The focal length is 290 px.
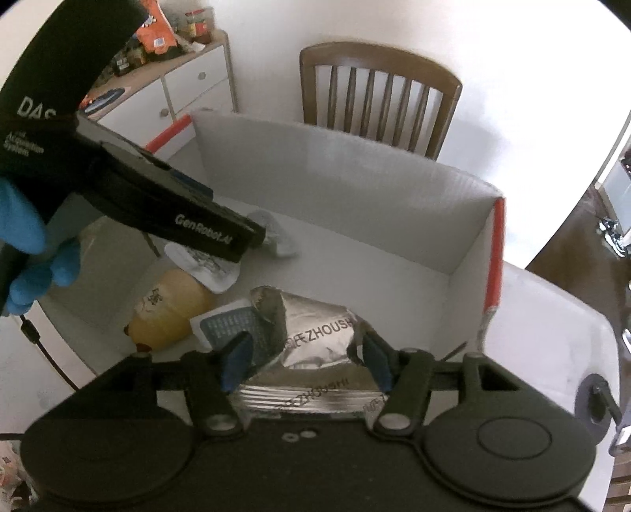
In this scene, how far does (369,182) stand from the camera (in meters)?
0.22

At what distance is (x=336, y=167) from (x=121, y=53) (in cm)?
90.6

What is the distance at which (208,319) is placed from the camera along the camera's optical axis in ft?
0.58

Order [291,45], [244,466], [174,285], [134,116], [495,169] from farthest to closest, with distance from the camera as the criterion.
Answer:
[495,169], [291,45], [134,116], [174,285], [244,466]

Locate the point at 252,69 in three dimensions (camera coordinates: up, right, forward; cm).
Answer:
(67.7, -19.0, 81.0)

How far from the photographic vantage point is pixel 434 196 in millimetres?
199

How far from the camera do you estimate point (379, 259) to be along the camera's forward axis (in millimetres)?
268

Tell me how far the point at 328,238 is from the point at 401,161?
11.3 cm

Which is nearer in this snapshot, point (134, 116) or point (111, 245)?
point (111, 245)

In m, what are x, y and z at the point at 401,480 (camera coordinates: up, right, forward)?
(-0.037, 0.016, 0.040)

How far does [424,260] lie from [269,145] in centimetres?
17.2

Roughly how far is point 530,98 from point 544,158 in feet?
0.70

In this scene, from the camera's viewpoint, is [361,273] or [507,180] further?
[507,180]

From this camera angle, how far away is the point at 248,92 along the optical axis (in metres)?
0.90

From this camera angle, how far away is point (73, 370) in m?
0.21

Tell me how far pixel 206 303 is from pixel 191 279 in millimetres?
23

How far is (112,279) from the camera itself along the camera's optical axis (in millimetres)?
223

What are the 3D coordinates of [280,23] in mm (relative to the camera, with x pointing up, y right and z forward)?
(737, -87, 643)

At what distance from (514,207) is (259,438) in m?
1.13

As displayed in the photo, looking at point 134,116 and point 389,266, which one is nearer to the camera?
point 389,266

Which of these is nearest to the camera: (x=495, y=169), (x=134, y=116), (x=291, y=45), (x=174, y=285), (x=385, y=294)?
(x=174, y=285)

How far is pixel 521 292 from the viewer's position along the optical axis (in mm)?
248

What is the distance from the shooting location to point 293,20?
628 mm
